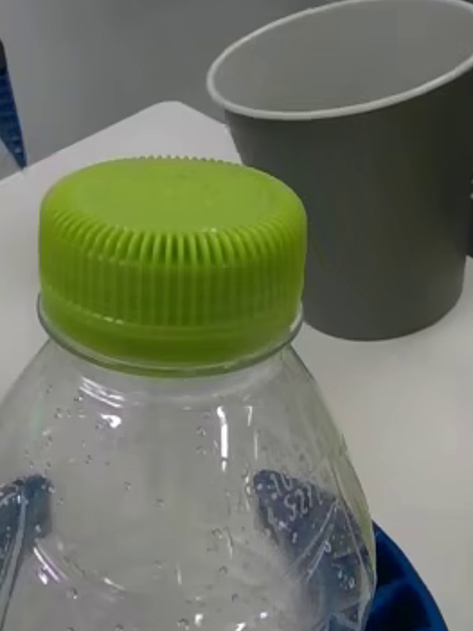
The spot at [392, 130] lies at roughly 46.5 cm from the camera.
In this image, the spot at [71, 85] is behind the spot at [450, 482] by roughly 137.7 cm.
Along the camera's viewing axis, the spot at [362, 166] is 48.6 cm out.
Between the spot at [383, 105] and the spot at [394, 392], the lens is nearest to the spot at [383, 105].
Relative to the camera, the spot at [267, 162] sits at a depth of 51.6 cm.
